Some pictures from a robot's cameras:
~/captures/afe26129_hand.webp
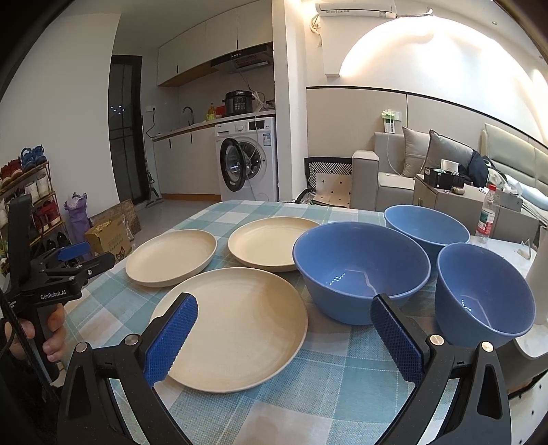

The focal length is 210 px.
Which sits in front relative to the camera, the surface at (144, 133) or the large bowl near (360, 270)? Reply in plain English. Measured from the camera, the closer of the surface at (144, 133) and the large bowl near (360, 270) is the large bowl near (360, 270).
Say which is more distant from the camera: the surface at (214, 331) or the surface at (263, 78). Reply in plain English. Of the surface at (214, 331) and the surface at (263, 78), the more distant from the viewpoint is the surface at (263, 78).
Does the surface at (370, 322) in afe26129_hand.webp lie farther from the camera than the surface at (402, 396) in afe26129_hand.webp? Yes
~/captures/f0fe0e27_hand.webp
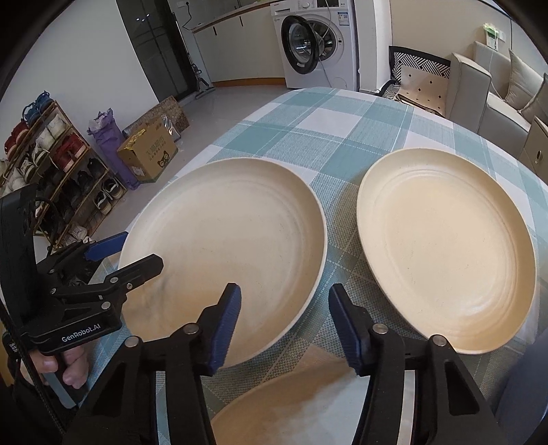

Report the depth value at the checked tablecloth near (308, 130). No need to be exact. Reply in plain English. The checked tablecloth near (308, 130) is at a depth of 257 mm.
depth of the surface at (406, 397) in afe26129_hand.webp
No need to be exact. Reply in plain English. As far as I can tell, the surface at (406, 397) in afe26129_hand.webp is 135 mm from the camera.
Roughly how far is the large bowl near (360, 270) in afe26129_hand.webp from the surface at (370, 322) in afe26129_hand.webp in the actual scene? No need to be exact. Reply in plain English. Taking depth into account, the large bowl near (360, 270) in afe26129_hand.webp and the surface at (370, 322) in afe26129_hand.webp are 100 mm apart.
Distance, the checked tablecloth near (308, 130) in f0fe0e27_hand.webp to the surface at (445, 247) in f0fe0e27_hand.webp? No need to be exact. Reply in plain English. A straight line from the checked tablecloth near (308, 130) in f0fe0e27_hand.webp to the surface at (445, 247) in f0fe0e27_hand.webp would be 219 mm long.
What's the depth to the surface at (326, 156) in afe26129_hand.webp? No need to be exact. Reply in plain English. Measured from the camera, the surface at (326, 156) in afe26129_hand.webp is 2040 mm away.
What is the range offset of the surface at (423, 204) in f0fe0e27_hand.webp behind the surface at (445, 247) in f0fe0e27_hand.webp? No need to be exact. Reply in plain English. Compared with the surface at (445, 247) in f0fe0e27_hand.webp, the surface at (423, 204) in f0fe0e27_hand.webp is farther from the lens by 23 mm.
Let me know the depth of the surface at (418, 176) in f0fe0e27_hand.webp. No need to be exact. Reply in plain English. The distance between the lens and the surface at (418, 176) in f0fe0e27_hand.webp is 172 mm.
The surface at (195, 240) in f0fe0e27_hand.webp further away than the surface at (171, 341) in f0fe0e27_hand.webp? Yes
